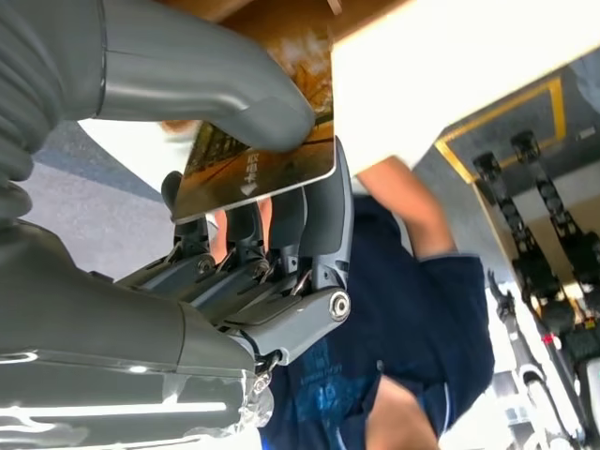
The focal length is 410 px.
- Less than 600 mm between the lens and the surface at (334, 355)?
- No
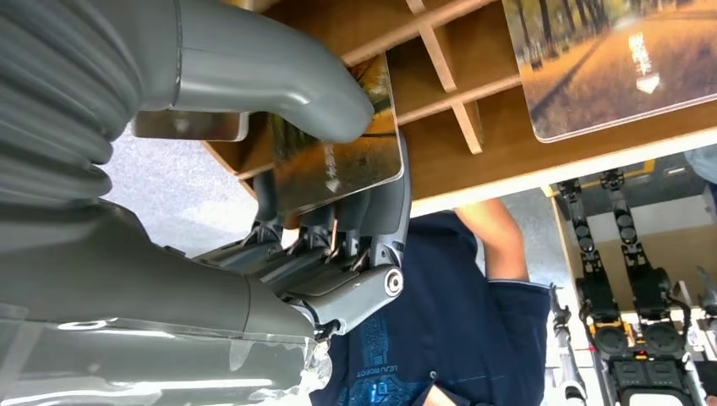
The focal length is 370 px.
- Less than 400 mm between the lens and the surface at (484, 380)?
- No
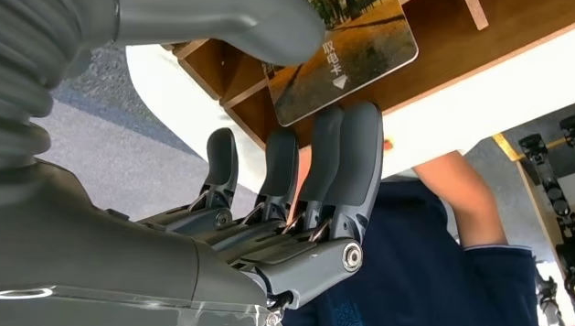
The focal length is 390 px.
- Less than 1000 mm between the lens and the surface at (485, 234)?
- Yes
